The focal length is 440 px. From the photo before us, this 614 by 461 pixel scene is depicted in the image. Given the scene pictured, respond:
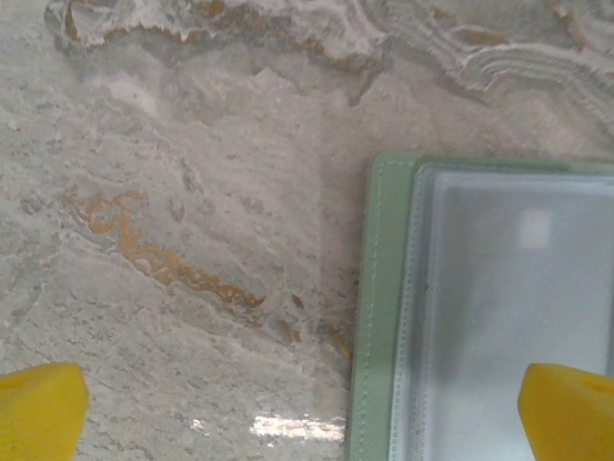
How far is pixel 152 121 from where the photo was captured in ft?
0.439

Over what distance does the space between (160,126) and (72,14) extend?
4.5 cm

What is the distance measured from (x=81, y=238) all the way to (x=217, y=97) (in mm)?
62

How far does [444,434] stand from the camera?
127 mm

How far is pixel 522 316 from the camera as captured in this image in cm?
12.3

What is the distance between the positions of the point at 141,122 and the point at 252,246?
0.052 metres

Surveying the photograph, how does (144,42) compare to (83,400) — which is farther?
(144,42)

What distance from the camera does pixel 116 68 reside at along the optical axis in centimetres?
13.3

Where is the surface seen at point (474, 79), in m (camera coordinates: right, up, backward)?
(0.050, 0.045, -0.130)

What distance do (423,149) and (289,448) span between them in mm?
102

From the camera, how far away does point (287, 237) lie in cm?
13.5

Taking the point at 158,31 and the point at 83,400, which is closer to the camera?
the point at 83,400

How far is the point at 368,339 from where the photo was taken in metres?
0.131

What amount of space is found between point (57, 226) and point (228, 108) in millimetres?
67

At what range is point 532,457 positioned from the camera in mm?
126

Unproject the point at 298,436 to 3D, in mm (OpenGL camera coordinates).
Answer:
(-3, -65, -138)

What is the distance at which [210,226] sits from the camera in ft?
0.444

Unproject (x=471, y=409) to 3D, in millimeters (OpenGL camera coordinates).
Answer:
(47, -51, -126)

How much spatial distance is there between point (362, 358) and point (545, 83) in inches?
3.87

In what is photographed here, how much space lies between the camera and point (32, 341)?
0.139 m
